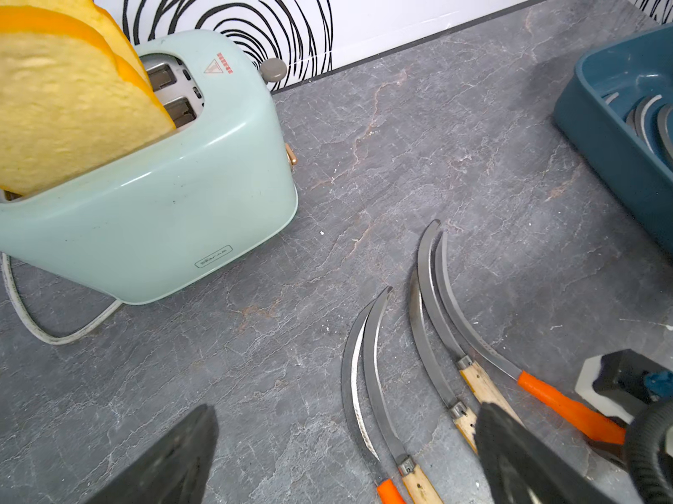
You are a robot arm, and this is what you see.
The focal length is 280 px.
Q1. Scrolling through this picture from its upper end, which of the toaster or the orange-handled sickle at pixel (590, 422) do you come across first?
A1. The toaster.

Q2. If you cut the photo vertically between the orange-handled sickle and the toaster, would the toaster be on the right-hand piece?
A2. No.

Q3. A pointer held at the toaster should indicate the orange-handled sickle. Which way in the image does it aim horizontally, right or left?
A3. Right.

